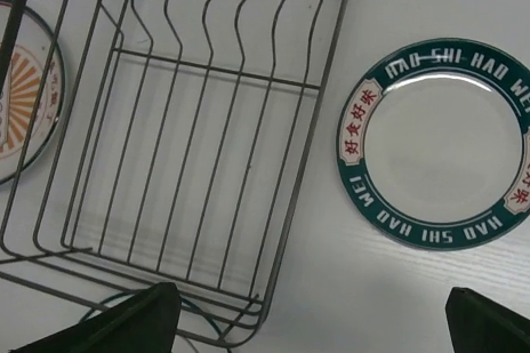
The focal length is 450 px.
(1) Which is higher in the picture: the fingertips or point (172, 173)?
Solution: Point (172, 173).
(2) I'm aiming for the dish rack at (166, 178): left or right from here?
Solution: left
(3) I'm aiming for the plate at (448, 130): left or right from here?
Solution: right
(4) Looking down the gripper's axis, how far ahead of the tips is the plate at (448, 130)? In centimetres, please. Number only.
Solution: 23.4
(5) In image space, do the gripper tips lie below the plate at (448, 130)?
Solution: Yes.
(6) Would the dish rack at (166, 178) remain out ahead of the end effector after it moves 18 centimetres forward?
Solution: Yes.
